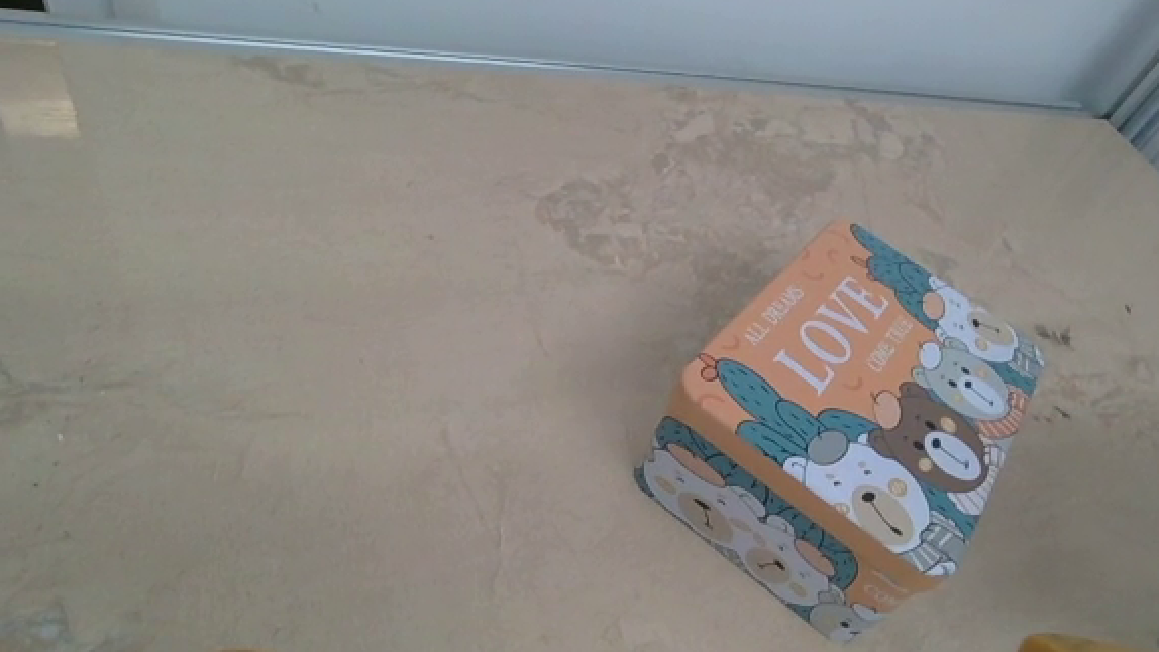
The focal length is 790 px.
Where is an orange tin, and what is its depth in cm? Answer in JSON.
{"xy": [834, 435], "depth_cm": 31.8}
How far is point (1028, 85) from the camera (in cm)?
87.5
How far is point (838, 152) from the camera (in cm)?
60.9
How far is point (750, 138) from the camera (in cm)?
58.5
